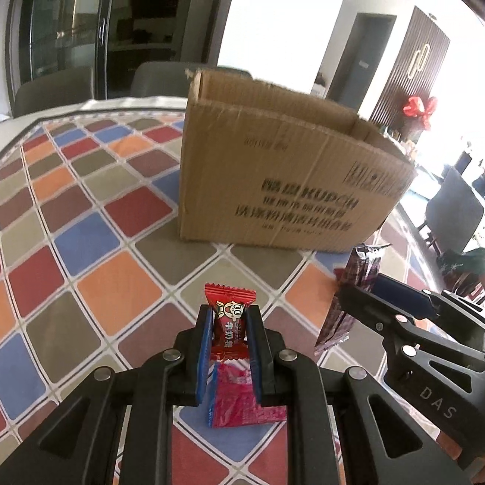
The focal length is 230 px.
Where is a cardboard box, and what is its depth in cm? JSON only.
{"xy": [280, 167], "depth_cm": 17.0}
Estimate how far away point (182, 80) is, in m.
0.53
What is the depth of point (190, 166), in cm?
16.7
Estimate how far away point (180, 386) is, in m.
0.07
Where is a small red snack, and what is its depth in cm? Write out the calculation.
Pixel: (228, 302)
Edges: (222, 360), (231, 286)
Span in the image = sqrt((231 - 222)**2 + (360 - 286)**2) = 75 px
Physical span ~ 4.2 cm
Depth = focal length * physical span / span in the image = 230 * 4.2 / 75 = 12.9 cm
